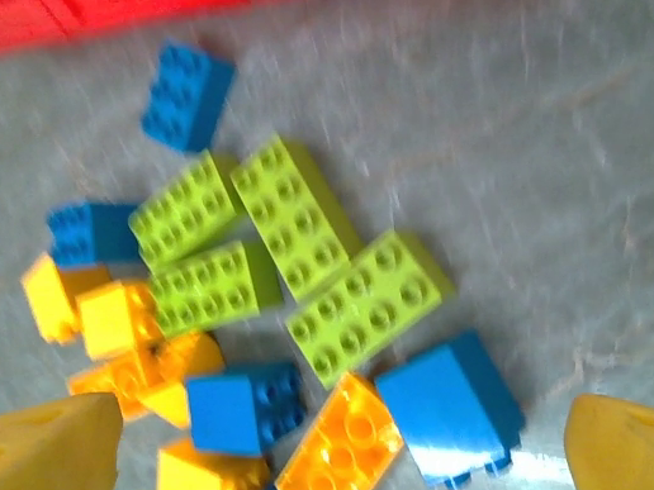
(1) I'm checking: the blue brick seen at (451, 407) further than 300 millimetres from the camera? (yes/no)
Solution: no
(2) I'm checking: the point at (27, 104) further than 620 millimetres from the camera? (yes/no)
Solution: no
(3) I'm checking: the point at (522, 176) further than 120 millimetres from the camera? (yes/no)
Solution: yes
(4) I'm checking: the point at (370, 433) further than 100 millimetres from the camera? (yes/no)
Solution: yes
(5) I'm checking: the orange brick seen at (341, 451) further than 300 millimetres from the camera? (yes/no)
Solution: no
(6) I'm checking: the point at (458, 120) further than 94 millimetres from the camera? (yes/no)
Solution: yes
